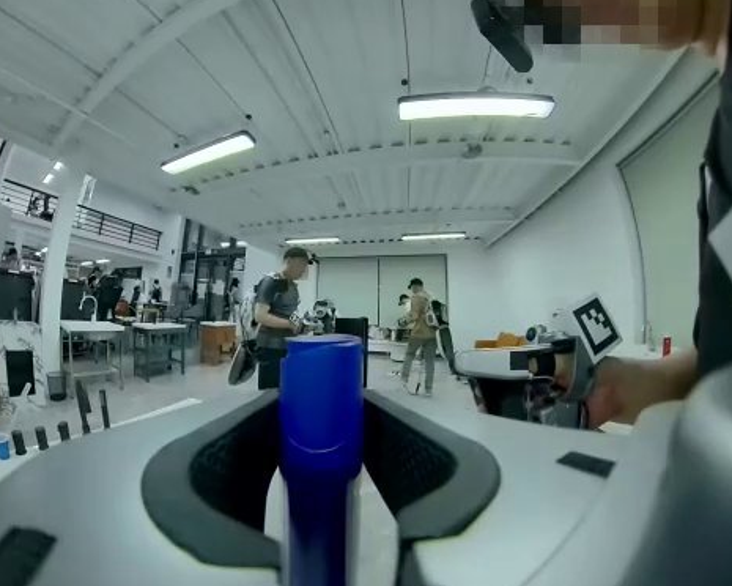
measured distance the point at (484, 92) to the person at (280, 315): 7.2 feet
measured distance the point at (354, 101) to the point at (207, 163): 6.5 feet
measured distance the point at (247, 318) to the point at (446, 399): 9.1 feet
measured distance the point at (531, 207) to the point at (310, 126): 11.7 feet
